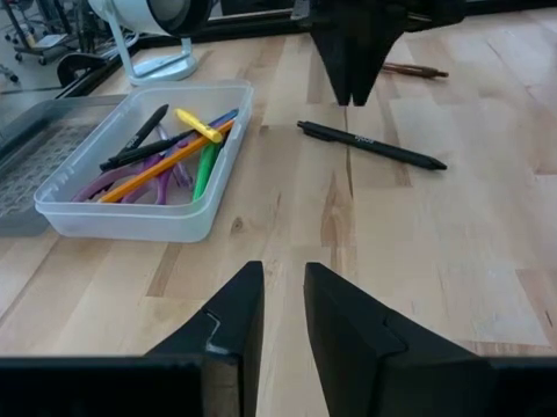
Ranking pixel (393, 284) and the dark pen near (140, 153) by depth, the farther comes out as the dark pen near (140, 153).
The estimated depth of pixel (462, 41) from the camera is 51 centimeters.
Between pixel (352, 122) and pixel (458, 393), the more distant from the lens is pixel (352, 122).
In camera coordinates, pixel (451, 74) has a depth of 44 centimeters.
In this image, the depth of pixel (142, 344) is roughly 21 centimeters.
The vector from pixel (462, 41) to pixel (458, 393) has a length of 57 centimeters.
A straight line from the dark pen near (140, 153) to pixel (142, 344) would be 17 centimeters long.
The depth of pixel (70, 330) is 22 centimeters.
